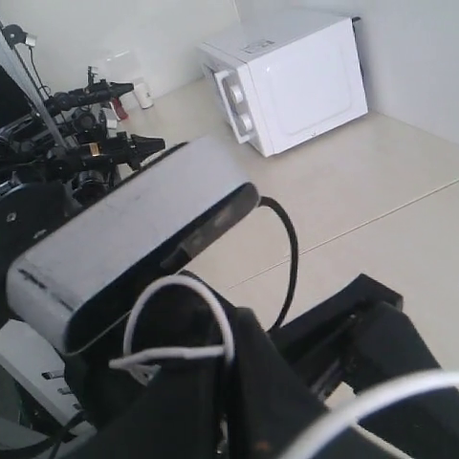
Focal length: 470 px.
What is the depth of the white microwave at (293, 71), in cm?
115.0
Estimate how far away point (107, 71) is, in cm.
199.5
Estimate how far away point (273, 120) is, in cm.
116.1
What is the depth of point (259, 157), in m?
1.241
